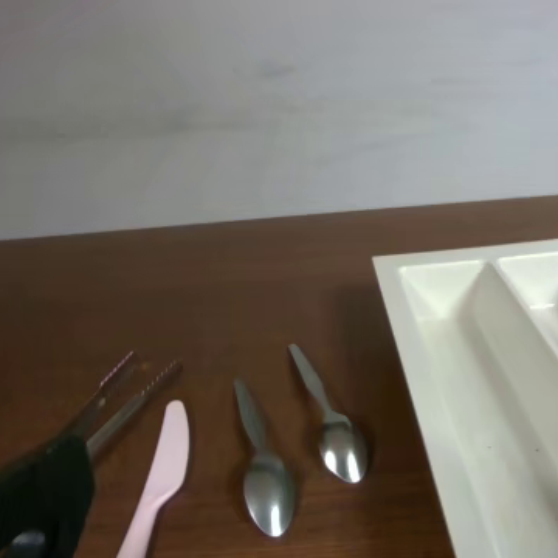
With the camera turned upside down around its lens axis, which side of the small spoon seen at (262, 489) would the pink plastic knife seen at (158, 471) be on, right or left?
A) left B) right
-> B)
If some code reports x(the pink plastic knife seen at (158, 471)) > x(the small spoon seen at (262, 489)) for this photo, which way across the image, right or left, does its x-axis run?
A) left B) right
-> A)
